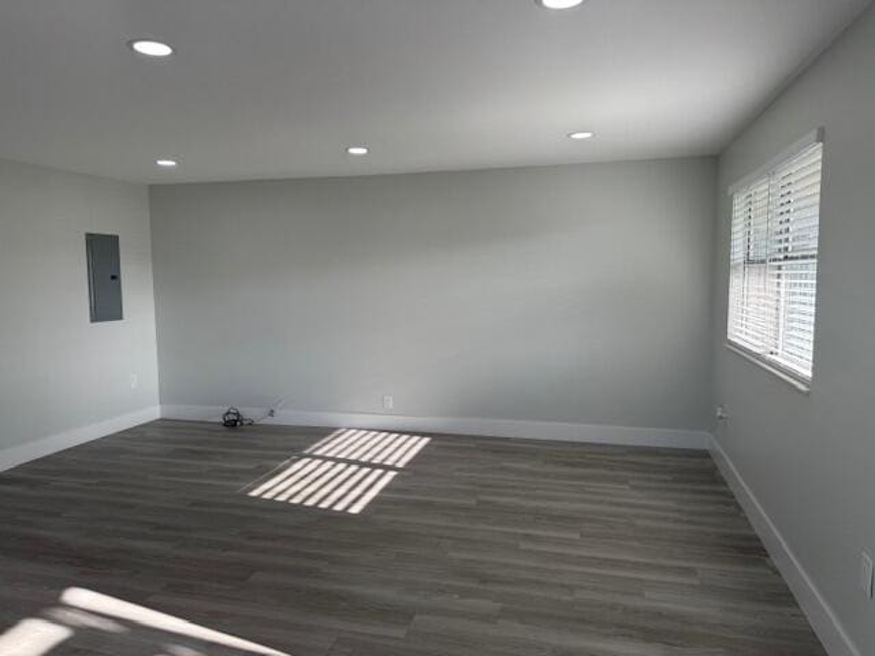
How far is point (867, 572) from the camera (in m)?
1.960
